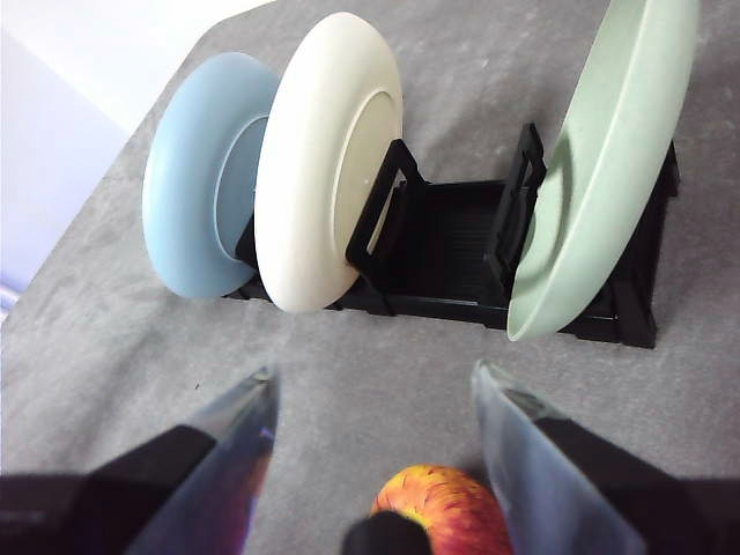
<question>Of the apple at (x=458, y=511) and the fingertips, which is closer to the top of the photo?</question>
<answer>The fingertips are closer to the top edge than the apple at (x=458, y=511).</answer>
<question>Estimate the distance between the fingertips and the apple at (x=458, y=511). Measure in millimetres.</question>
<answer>From the fingertips, the distance to the apple at (x=458, y=511) comes to 139 mm.</answer>
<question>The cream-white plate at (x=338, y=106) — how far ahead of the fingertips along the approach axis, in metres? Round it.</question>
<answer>Along the tool axis, the cream-white plate at (x=338, y=106) sits beyond the tool tip by 0.18 m.</answer>
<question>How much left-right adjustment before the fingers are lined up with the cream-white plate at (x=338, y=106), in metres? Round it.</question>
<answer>With respect to the gripper tips, the lateral displacement of the cream-white plate at (x=338, y=106) is 0.02 m left.</answer>
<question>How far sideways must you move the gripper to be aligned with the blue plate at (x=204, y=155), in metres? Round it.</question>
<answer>Taken left-right from the claw, the blue plate at (x=204, y=155) is located 0.12 m left.</answer>
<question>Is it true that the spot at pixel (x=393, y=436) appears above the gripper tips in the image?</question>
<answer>No.</answer>
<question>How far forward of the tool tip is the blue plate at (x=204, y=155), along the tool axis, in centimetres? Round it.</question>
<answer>For the fingertips to be even with the blue plate at (x=204, y=155), the arm must advance 25 cm.</answer>
